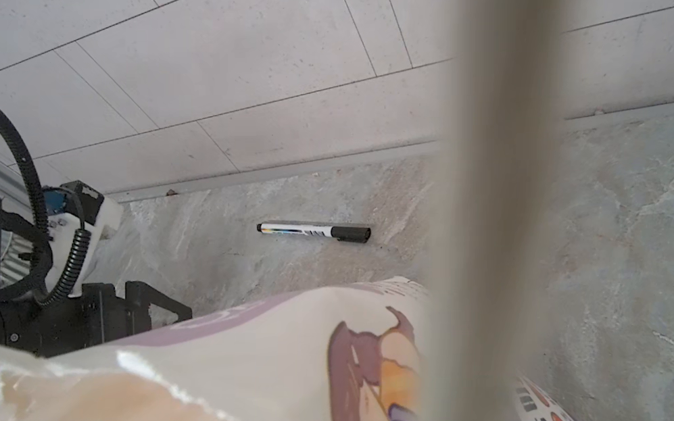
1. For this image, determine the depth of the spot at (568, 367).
Around 0.311 m.
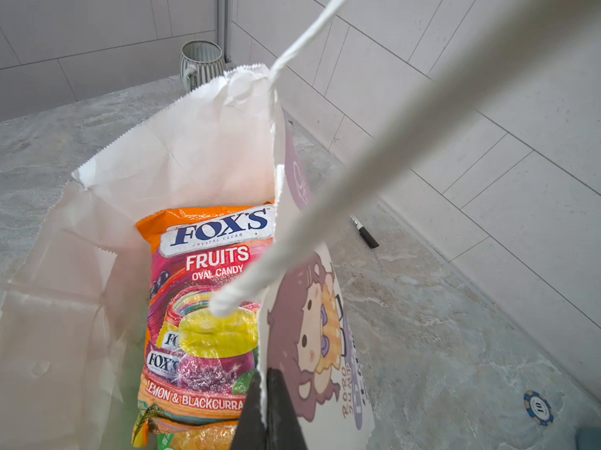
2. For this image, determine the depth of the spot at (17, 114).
Around 0.463 m.
